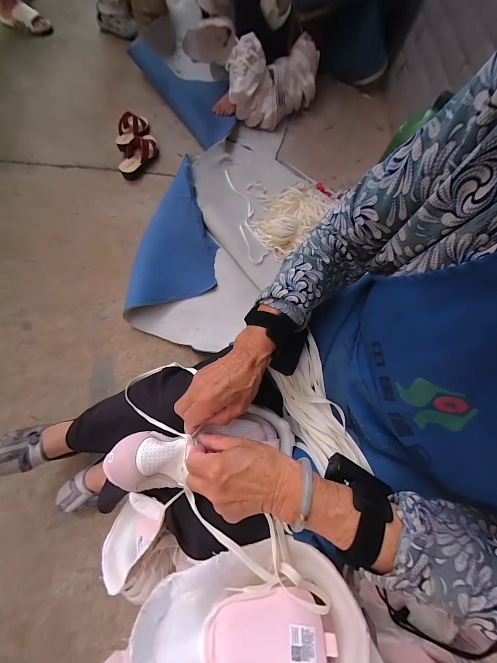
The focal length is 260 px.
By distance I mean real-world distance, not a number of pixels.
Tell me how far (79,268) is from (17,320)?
0.783 ft

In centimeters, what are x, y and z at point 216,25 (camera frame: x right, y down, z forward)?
(-13.5, -130.6, 112.4)

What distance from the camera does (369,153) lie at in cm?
122.1

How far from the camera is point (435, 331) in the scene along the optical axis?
0.231 meters

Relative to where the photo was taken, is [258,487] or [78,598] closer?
[258,487]

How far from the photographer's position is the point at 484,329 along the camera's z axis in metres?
0.199

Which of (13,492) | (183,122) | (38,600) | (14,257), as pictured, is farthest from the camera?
(183,122)

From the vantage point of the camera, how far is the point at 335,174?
115.0cm

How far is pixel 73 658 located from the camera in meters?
0.528

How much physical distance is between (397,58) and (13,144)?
1.821 metres

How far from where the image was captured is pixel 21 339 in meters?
0.757

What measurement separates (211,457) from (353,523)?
0.474 feet

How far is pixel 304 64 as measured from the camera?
1170 mm

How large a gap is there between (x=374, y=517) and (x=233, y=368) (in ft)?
0.652

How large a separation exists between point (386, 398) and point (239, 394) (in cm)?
17.2

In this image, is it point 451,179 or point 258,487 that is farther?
point 258,487

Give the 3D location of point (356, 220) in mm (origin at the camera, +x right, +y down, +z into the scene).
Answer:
(123, -127, 301)

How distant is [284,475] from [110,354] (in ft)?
2.209

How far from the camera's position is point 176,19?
149.6 cm

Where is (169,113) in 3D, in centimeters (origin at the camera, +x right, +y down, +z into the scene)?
(-38.5, -106.5, 128.9)

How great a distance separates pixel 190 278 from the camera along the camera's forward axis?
0.840 metres

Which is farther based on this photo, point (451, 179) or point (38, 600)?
point (38, 600)

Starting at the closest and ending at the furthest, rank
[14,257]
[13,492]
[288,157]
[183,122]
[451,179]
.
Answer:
[451,179]
[13,492]
[14,257]
[288,157]
[183,122]
